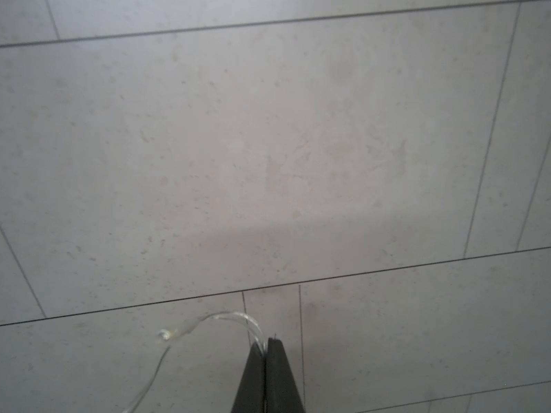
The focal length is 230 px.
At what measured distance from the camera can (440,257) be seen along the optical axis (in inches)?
6.37

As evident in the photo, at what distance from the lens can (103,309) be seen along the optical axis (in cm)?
13.3

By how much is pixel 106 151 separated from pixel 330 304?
0.156 meters

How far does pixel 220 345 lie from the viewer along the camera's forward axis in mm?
152

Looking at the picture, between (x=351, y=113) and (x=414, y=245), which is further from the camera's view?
(x=414, y=245)

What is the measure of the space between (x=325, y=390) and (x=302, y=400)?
0.064 ft

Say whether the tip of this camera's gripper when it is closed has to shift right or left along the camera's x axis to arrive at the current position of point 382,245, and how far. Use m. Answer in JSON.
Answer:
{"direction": "right", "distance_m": 0.072}

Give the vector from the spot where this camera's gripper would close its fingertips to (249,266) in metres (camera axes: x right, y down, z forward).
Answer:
(-0.013, -0.020, 0.048)

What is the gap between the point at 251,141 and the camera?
4.85 inches

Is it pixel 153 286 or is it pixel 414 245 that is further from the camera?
pixel 414 245

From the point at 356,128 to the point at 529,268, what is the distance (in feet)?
0.561

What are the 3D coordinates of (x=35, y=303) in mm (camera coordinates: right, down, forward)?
(-139, 52, 126)

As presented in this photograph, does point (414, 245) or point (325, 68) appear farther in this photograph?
point (414, 245)

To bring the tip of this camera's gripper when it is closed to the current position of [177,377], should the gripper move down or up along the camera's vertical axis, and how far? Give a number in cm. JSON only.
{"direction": "down", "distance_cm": 5.6}

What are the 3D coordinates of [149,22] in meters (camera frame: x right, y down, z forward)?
(-0.056, -0.076, 0.104)

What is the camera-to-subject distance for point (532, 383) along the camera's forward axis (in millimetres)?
212

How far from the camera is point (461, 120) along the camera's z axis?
0.454ft

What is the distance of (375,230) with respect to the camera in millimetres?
148

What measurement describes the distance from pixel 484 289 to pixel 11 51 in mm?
305

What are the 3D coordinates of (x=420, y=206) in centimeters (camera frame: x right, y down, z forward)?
(9.0, 0.1, 14.9)

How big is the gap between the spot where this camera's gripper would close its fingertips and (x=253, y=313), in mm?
59

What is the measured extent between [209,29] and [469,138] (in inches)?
6.00

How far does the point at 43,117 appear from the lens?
0.346ft

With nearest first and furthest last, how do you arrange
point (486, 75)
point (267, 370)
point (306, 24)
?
point (267, 370)
point (306, 24)
point (486, 75)

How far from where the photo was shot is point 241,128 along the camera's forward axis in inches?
4.76

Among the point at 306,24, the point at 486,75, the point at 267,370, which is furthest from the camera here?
the point at 486,75
